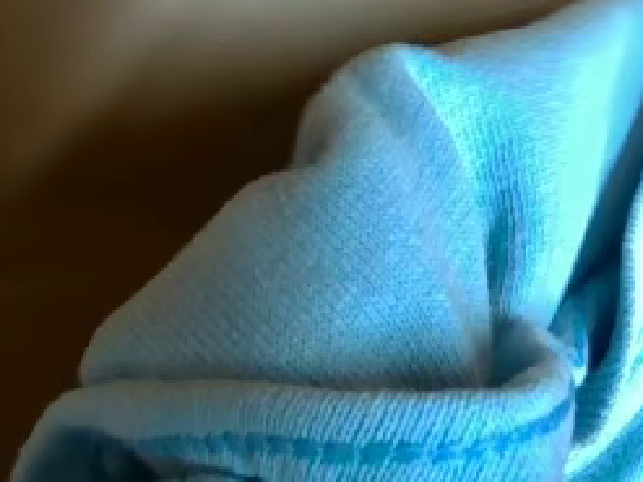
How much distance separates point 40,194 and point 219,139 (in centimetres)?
3.9

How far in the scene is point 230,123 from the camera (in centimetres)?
19.2

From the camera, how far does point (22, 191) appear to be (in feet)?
0.614

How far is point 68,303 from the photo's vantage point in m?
0.196

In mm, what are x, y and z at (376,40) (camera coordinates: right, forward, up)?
(13, 193, 46)

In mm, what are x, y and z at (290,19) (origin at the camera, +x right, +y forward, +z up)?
(-7, 187, 49)

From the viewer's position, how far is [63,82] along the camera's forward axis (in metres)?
0.182

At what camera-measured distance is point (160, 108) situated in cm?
18.8

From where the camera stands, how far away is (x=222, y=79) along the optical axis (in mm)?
189

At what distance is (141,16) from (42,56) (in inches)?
0.84

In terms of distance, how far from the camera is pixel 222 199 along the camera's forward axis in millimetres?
197

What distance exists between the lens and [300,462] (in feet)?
0.264

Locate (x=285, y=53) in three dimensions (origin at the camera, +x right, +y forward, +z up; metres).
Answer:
(-0.008, 0.189, 0.042)

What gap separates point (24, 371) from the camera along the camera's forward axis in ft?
0.652
